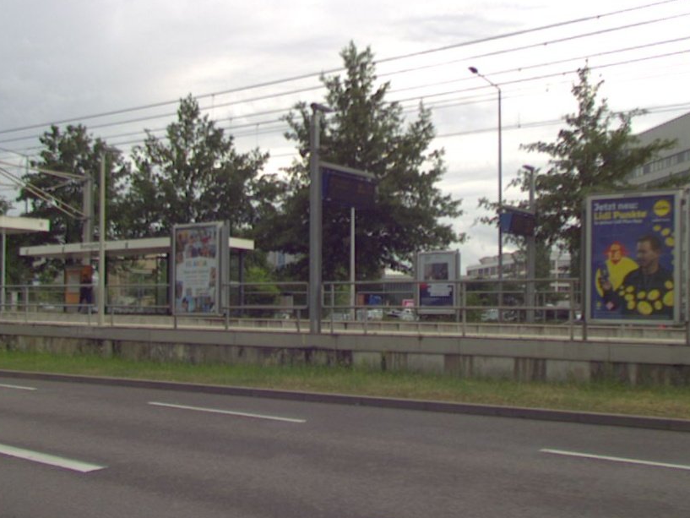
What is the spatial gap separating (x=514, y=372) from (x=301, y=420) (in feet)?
13.6

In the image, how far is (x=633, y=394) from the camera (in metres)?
11.3

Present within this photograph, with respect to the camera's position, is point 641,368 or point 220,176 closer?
point 641,368

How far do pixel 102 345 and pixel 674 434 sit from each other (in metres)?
12.8

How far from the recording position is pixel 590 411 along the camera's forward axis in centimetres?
1019

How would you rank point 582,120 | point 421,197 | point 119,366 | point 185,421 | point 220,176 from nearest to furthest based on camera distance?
1. point 185,421
2. point 119,366
3. point 582,120
4. point 421,197
5. point 220,176

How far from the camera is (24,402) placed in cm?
1245

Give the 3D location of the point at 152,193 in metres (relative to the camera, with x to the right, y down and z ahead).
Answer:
(-10.66, -3.51, 46.16)

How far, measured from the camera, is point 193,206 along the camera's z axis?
46.1 meters

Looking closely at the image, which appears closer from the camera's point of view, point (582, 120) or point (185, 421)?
point (185, 421)

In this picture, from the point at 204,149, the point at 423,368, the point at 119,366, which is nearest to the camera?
the point at 423,368

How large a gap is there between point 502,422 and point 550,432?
80 centimetres

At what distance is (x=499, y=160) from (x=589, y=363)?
2781 cm

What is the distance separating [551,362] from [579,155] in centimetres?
2375

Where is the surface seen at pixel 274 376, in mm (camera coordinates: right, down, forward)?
(-1199, 1944, 14261)

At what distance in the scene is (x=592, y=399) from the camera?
10.9 m

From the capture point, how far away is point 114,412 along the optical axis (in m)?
11.1

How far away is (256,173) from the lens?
1897 inches

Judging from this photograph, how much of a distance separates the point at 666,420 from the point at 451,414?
260cm

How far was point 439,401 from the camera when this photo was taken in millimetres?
11242

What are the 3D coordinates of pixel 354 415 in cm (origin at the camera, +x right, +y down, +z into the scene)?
(11, 194, 1072)

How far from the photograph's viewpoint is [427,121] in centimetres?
4416

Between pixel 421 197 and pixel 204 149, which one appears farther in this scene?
pixel 204 149
